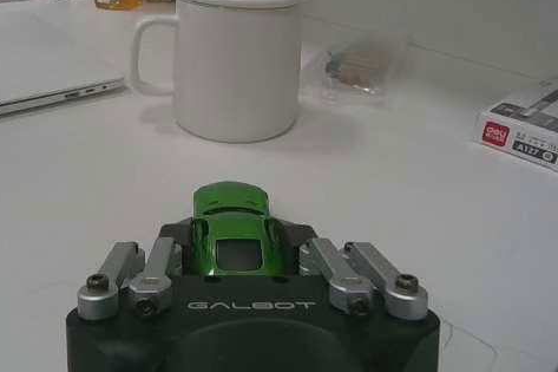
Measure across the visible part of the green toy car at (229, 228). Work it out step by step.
Actual size ≈ 4.0 cm
Opposite edges: (192, 228), (285, 229)
Size in pixels = √((285 − 192)² + (229 − 228)²) = 93 px
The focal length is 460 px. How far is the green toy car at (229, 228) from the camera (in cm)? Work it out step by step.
Depth = focal length × actual size ÷ size in pixels = 460 × 4.0 ÷ 93 = 19.8 cm
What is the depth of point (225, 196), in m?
0.227
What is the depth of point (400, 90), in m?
0.410
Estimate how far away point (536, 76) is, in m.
0.442
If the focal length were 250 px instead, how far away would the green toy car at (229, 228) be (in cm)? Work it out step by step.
Depth = focal length × actual size ÷ size in pixels = 250 × 4.0 ÷ 93 = 10.8 cm
